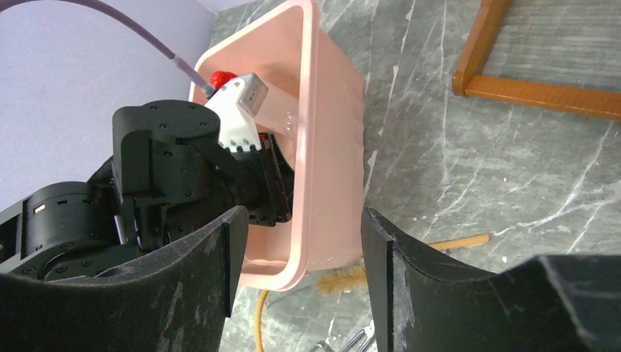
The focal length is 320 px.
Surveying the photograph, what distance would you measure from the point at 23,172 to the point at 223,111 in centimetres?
49.4

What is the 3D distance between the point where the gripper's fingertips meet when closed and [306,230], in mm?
113

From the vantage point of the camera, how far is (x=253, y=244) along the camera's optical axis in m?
0.456

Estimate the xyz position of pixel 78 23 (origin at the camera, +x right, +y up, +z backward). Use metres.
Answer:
(-0.435, 0.275, -0.575)

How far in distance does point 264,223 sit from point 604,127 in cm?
32.3

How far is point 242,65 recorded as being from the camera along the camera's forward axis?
1.425 ft

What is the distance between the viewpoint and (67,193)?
229mm

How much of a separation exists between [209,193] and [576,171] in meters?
0.314

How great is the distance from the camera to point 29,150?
0.551 metres

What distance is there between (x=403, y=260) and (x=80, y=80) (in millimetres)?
717

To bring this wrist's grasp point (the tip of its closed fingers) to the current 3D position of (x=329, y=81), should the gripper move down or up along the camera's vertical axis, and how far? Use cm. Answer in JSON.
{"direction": "up", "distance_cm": 11.5}

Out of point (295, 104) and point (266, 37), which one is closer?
point (266, 37)

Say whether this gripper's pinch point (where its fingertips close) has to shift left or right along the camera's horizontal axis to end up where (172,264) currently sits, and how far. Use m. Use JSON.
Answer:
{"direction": "left", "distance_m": 0.030}

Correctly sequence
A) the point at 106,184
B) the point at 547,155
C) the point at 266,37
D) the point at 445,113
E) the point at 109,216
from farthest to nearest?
the point at 266,37 → the point at 445,113 → the point at 547,155 → the point at 106,184 → the point at 109,216

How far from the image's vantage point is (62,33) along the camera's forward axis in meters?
0.559

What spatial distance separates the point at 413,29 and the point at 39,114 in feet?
2.080

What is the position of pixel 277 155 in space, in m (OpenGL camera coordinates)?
(-0.041, 0.021, -0.344)

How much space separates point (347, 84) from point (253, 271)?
233 mm

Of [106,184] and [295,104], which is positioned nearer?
[106,184]

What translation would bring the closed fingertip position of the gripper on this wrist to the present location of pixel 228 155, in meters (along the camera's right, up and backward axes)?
(-0.064, 0.034, -0.100)

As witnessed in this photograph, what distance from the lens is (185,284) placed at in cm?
7.9

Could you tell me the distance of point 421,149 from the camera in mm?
364

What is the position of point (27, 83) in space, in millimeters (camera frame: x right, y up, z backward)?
(-492, 155, -536)

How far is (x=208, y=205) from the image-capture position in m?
0.266

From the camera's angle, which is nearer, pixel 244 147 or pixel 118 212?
pixel 118 212

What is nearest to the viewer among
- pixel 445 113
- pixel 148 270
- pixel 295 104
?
pixel 148 270

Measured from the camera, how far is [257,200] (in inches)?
12.63
